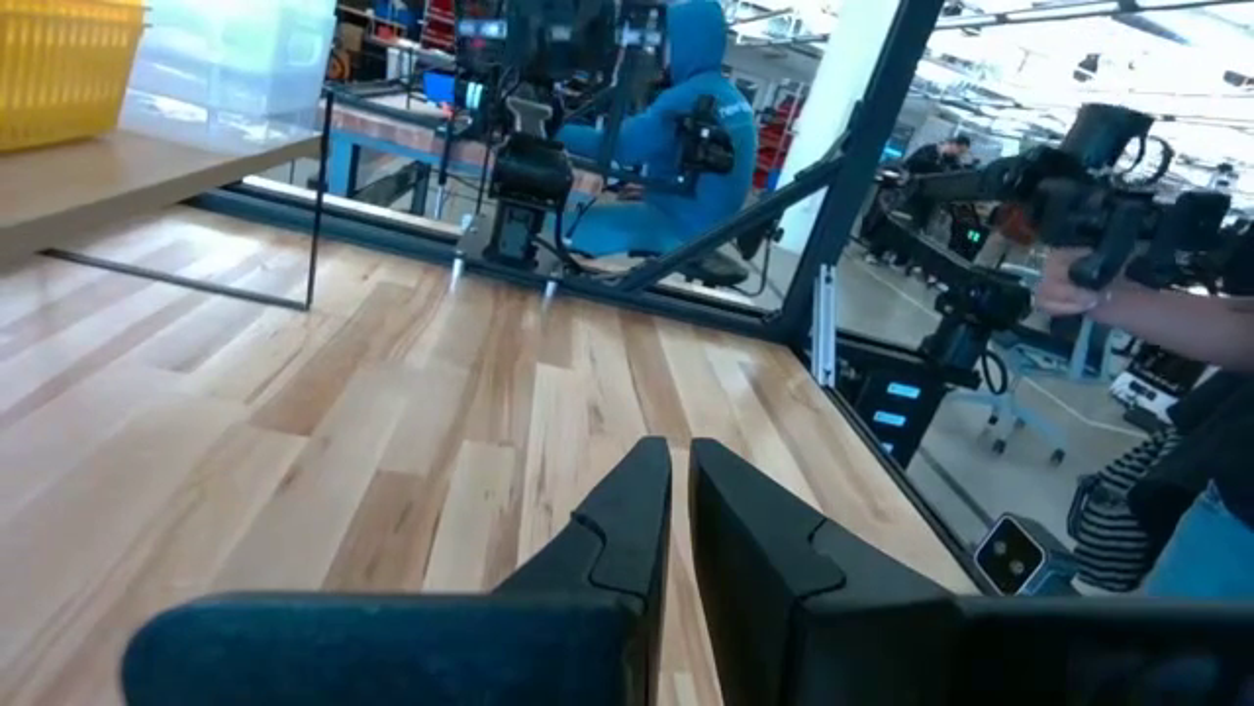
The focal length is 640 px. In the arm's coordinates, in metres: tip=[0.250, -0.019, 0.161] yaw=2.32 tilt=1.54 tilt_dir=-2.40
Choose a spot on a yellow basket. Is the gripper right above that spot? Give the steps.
Yellow basket: pixel (67, 38)
Where the gripper would land: below the picture
Offset right in the picture ≈ -0.269 m
Offset up in the picture ≈ 0.207 m
Picture right, in the arm's axes = (cos(yaw), sin(yaw)) = (cos(2.32), sin(2.32)) = (-0.681, 0.732)
Picture up, in the arm's axes = (-sin(yaw), cos(yaw)) = (-0.732, -0.681)
Move = offset right × picture right + offset up × picture up = -0.269 × (-0.681, 0.732) + 0.207 × (-0.732, -0.681) = (0.032, -0.338) m
New position = tip + move = (0.250, -0.019) + (0.032, -0.338) = (0.282, -0.357) m
Length of the move = √(0.032² + (-0.338)²) = 0.340 m
Lined up (within 0.02 m)? 0.340 ≥ 0.02, so no
